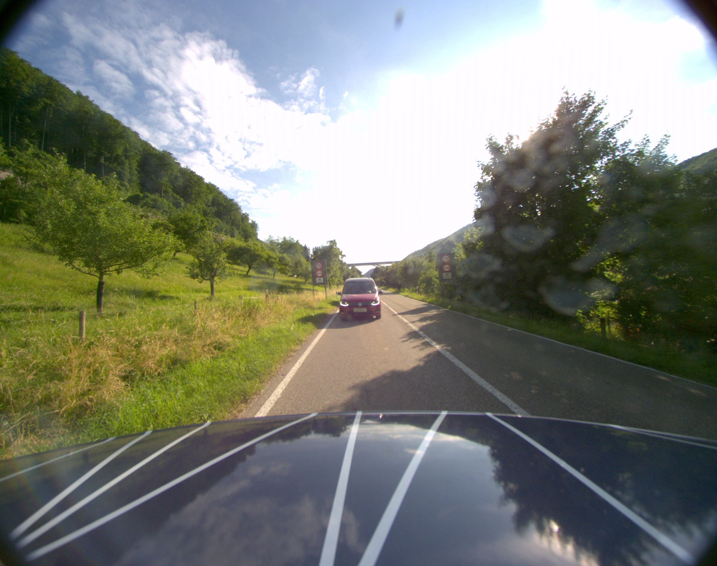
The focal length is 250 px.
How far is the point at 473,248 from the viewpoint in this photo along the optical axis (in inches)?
489

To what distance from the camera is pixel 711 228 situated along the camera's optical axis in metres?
5.56

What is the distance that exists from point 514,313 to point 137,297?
2165 centimetres

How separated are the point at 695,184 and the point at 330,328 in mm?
11587

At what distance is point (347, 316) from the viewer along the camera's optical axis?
32.4 feet

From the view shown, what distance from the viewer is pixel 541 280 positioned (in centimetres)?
1067

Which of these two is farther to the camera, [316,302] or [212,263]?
[212,263]

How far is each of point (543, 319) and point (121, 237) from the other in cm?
1630

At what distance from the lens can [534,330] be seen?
7.41 meters

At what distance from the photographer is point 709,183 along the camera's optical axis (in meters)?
6.21

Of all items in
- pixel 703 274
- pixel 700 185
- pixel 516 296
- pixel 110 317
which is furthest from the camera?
pixel 516 296

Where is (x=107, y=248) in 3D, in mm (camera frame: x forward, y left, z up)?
(8227, 8243, 1236)

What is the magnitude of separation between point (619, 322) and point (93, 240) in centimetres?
1559

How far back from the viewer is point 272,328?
858 centimetres

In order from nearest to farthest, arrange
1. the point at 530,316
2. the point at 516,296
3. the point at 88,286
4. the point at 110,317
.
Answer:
the point at 110,317 < the point at 516,296 < the point at 530,316 < the point at 88,286

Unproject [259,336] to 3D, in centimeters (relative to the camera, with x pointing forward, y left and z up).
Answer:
(743, 297, -150)

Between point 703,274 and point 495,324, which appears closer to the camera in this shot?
point 703,274

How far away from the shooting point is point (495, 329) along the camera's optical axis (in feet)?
27.6

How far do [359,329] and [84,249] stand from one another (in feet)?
29.4

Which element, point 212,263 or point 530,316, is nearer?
point 530,316

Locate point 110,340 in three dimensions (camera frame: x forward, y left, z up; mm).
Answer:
(5803, 5739, -1247)

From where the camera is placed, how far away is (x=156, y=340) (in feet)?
19.1

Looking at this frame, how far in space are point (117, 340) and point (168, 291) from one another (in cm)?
1589
